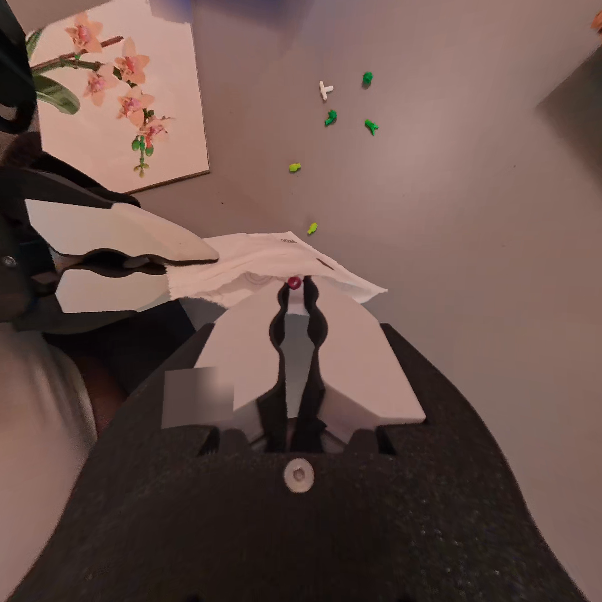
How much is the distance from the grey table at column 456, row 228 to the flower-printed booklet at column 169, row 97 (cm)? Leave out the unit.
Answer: 27.7
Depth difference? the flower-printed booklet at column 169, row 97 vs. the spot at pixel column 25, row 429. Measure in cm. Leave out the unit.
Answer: 7.3
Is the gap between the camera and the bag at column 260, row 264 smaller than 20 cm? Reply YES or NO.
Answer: YES
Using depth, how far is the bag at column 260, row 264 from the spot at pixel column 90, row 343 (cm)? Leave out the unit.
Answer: 25.4
